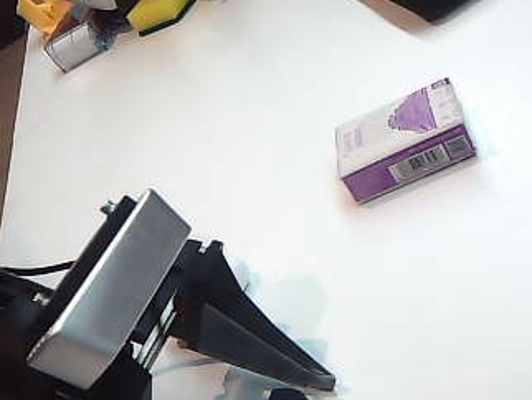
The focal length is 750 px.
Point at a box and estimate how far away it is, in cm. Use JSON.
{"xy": [413, 138], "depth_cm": 40.7}
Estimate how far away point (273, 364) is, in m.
0.343
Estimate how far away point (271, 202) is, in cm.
49.4
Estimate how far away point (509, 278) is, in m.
0.343
